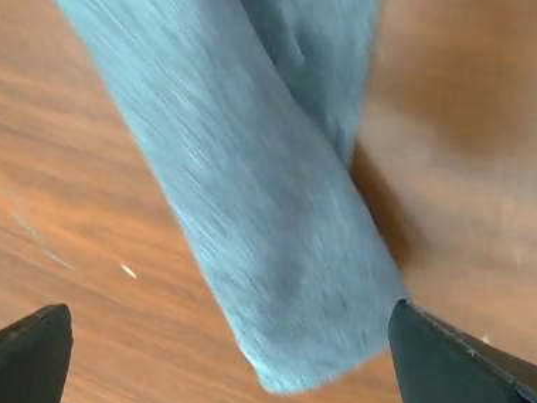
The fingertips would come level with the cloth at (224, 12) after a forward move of 6.5 cm.
